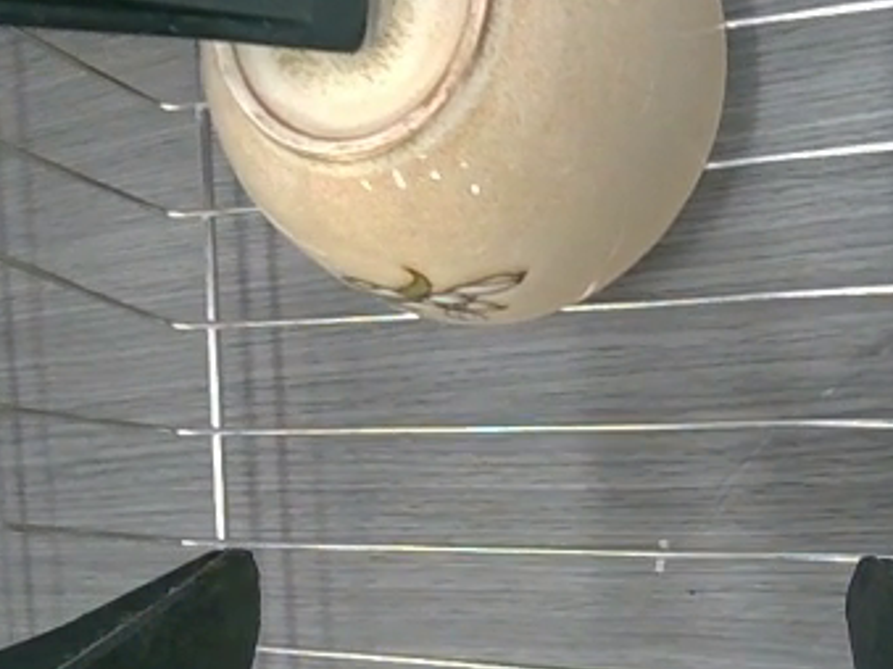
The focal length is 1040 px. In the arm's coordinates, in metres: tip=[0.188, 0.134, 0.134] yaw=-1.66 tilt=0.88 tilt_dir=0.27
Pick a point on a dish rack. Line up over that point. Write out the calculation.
Dish rack: at (557, 546)
Spot straight below the gripper: (741, 498)
Offset right in the image ~ -0.051 m
Offset up in the image ~ -0.016 m
Image right, in the arm's axes = (cos(yaw), sin(yaw)) = (cos(-1.66), sin(-1.66)) = (-0.089, -0.996)
Image up, in the arm's axes = (-sin(yaw), cos(yaw)) = (0.996, -0.089)
Move = offset right * image right + offset up * image up = -0.051 * (-0.089, -0.996) + (-0.016) * (0.996, -0.089) = (-0.011, 0.052) m
New position = tip + move = (0.188, 0.134) + (-0.011, 0.052) = (0.177, 0.186) m
Distance to move = sqrt((-0.011)**2 + 0.052**2) = 0.053 m
Lined up before moving (within 0.02 m)? 0.053 >= 0.02, so no
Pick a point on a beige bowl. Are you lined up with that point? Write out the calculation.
Beige bowl: at (475, 167)
Spot straight below the gripper: (741, 498)
Offset right in the image ~ -0.032 m
Offset up in the image ~ 0.068 m
Image right, in the arm's axes = (cos(yaw), sin(yaw)) = (cos(-1.66), sin(-1.66)) = (-0.089, -0.996)
Image up, in the arm's axes = (-sin(yaw), cos(yaw)) = (0.996, -0.089)
Move = offset right * image right + offset up * image up = -0.032 * (-0.089, -0.996) + 0.068 * (0.996, -0.089) = (0.071, 0.026) m
New position = tip + move = (0.188, 0.134) + (0.071, 0.026) = (0.259, 0.160) m
Distance to move = sqrt(0.071**2 + 0.026**2) = 0.076 m
Lined up (within 0.02 m)? 0.076 >= 0.02, so no
